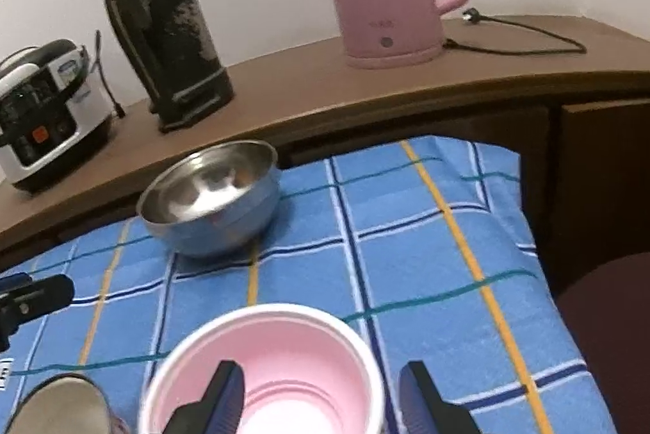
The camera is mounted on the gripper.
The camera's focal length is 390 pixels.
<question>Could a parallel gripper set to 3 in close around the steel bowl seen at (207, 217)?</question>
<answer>no</answer>
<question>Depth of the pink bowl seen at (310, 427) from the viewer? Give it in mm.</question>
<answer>approximately 204 mm</answer>
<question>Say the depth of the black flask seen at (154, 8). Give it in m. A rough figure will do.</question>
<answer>approximately 0.36 m</answer>
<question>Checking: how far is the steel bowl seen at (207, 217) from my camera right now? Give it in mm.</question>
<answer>approximately 269 mm</answer>
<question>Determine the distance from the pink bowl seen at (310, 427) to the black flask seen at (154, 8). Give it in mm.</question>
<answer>approximately 475 mm</answer>
